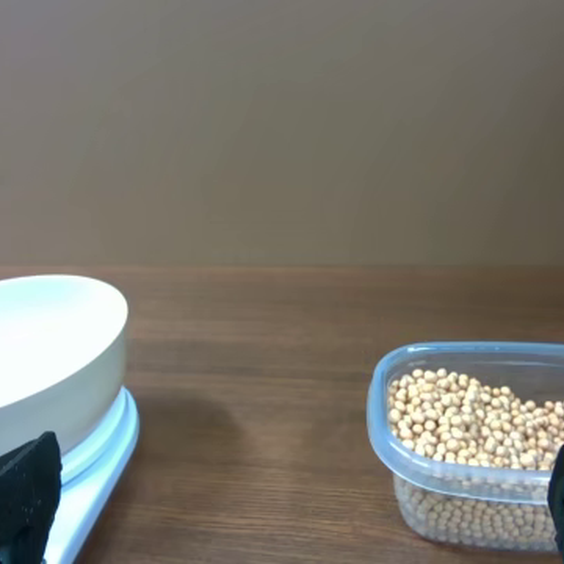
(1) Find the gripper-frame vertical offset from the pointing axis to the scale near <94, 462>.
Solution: down 16.1 cm
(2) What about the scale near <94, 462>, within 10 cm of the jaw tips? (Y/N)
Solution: N
